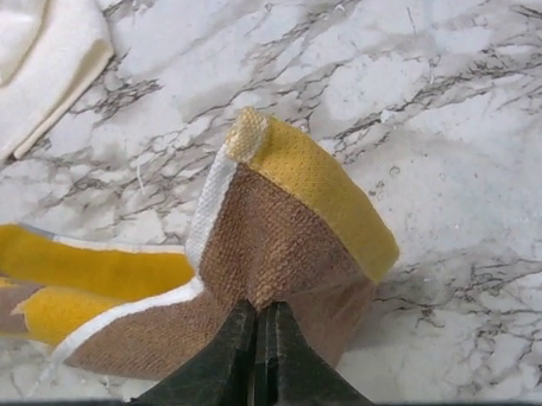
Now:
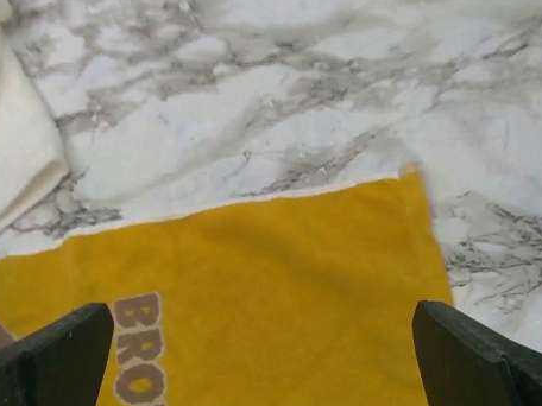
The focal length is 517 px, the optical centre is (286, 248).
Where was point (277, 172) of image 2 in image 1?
[297, 17]
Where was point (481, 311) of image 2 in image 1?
[503, 116]
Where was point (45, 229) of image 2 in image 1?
[96, 108]
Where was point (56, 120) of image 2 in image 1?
[103, 11]
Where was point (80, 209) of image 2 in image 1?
[123, 85]
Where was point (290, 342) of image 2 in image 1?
hidden
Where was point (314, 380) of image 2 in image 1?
hidden
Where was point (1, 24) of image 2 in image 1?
out of view
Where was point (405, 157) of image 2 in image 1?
out of view
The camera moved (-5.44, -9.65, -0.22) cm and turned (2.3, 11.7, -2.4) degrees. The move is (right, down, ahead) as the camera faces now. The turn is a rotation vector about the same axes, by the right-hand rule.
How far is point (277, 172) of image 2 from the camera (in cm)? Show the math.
In image 1: (297, 17)
Lens distortion: small
Without the rotation = (297, 17) rotated by (-2.3, -11.7, 2.4) degrees = (200, 37)
Shift in y = 37 − 172 = -135 px
Pixels from centre = 37 − 248 = -211 px
Depth = (focal length × move down − pixels from centre × move ahead) / shift = (517 × (-9.65) − (-211) × (-0.22)) / (-135) = (-4989.05 − 46.42) / (-135) = -5035.47 / (-135) = 37.3 cm
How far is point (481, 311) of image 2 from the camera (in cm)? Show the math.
In image 1: (503, 116)
Lens distortion: small
Without the rotation = (503, 116) rotated by (-2.3, -11.7, 2.4) degrees = (390, 152)
Shift in y = 152 − 311 = -159 px
Pixels from centre = 152 − 248 = -96 px
Depth = (focal length × move down − pixels from centre × move ahead) / shift = (517 × (-9.65) − (-96) × (-0.22)) / (-159) = (-4989.05 − 21.12) / (-159) = -5010.17 / (-159) = 31.5 cm
